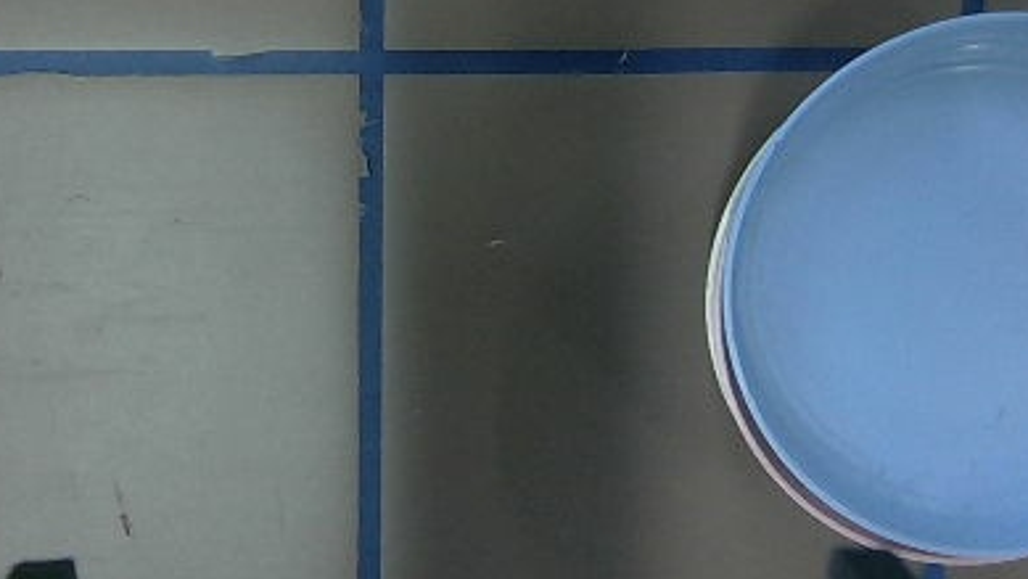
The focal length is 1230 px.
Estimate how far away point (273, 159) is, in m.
0.497
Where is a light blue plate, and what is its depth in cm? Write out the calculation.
Position in the image: (957, 263)
Edges: (955, 19), (955, 556)
Span in pixels = 556 − 19 = 537 px
Actual span ≈ 21.1 cm
Distance from the camera = focal length × actual span ÷ span in pixels = 1230 × 21.1 ÷ 537 = 48.3 cm
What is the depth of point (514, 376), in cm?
51.1
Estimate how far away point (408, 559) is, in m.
0.521
